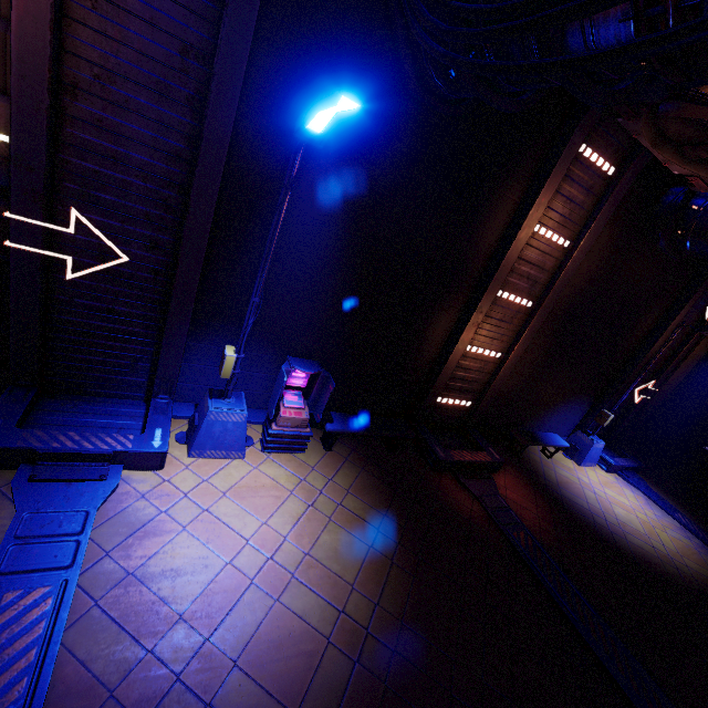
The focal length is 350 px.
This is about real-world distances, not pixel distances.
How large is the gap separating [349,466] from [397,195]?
593cm

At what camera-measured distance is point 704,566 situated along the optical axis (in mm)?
10102

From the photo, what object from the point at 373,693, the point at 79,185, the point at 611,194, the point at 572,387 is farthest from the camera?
the point at 572,387

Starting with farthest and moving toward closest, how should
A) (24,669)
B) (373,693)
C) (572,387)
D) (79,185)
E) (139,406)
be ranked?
(572,387)
(139,406)
(79,185)
(373,693)
(24,669)

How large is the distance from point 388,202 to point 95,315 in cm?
577

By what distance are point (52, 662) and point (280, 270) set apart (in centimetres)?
612

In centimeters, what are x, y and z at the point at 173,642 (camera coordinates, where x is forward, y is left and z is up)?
(421, 215, -342)

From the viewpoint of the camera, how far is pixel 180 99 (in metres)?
5.10

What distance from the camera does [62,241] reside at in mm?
5441

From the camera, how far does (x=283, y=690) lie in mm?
4199

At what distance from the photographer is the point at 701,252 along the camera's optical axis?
912 cm

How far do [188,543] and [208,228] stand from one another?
16.2ft

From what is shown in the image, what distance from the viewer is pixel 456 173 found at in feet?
23.9

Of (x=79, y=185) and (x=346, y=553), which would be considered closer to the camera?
(x=79, y=185)

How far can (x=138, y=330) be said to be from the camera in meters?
6.48

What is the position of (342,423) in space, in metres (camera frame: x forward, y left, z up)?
(8.21, 0.27, -1.60)

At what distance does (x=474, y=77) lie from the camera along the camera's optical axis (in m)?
4.83

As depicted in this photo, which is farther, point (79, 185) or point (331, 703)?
point (79, 185)

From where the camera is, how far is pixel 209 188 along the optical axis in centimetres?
558

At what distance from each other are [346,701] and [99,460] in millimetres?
4873

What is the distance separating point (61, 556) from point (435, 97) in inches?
349

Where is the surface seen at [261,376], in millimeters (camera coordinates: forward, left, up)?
(8109, 2116, -520)

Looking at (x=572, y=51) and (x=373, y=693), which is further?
(x=373, y=693)
